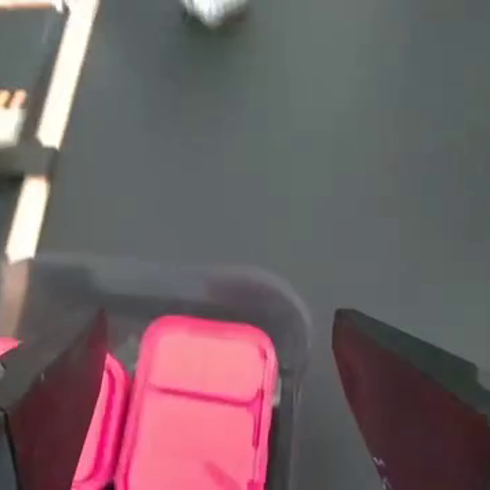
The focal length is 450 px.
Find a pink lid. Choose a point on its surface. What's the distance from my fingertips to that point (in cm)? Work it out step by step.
Where the fingertips would meet: pixel (226, 322), depth ≈ 10.9 cm
Pink lid: pixel (206, 374), depth ≈ 15.0 cm
Forward = object depth - fingertip depth = 15.0 - 10.9 = 4.1 cm
Right of the fingertips ≈ -0.3 cm
Down from the fingertips ≈ 2.5 cm
Straight-line distance = √(forward² + right² + down²) = √(4.1² + (-0.3)² + 2.5²) = 4.8 cm
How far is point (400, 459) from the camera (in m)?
0.080
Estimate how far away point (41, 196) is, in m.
0.299
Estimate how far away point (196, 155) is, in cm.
28.9
